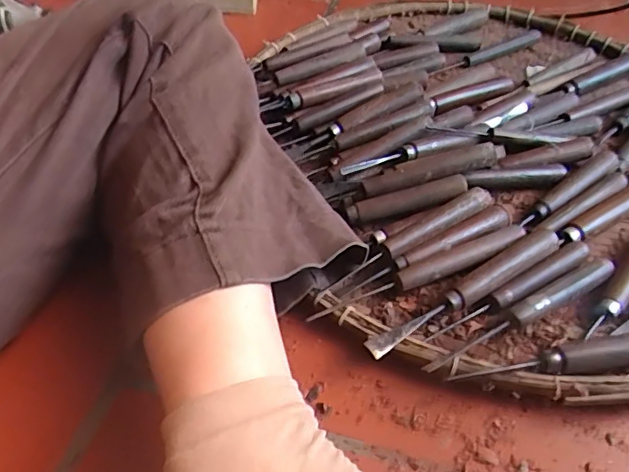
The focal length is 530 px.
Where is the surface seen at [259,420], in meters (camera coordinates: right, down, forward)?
(-0.025, 0.085, 0.247)

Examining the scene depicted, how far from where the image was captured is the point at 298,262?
1.098ft

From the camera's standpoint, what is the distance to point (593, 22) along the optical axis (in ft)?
2.164

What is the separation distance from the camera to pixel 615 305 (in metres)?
0.395

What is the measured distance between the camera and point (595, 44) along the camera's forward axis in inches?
25.58

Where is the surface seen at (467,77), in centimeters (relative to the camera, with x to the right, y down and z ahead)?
(17.2, -17.8, 60.2)

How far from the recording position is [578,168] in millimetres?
496

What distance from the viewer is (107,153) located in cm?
36.3

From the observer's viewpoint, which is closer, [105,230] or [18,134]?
[18,134]

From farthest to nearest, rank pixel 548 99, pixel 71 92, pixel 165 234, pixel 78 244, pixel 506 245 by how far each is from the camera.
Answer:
pixel 548 99, pixel 506 245, pixel 78 244, pixel 71 92, pixel 165 234

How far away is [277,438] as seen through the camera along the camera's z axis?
0.799ft

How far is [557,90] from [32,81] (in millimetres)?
519

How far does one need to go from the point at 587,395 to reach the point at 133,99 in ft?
1.171

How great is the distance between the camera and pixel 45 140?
330 millimetres

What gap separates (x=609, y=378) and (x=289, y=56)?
1.424ft

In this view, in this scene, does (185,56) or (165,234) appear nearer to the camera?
(165,234)

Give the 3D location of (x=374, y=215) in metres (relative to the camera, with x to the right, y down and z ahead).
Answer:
(0.050, -0.017, 0.450)

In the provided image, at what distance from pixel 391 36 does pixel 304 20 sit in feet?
0.706

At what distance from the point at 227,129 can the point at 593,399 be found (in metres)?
0.297

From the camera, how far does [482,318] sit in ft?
1.308

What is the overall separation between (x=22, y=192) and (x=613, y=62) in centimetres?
62.6

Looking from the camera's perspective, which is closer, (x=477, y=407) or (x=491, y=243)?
(x=477, y=407)

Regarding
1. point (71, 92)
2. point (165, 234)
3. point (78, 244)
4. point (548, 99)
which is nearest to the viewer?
point (165, 234)
